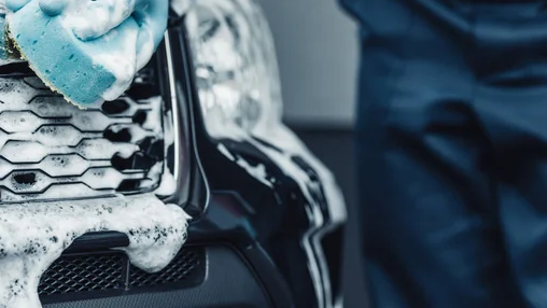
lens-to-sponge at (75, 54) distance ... 1.16 meters.
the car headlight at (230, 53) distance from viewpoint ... 1.49 meters.
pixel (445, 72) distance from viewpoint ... 1.44 meters.
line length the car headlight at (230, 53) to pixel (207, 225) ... 0.26 meters.
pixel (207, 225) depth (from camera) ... 1.29 meters.
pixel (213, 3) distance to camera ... 1.49 meters.
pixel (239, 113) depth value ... 1.46 meters.
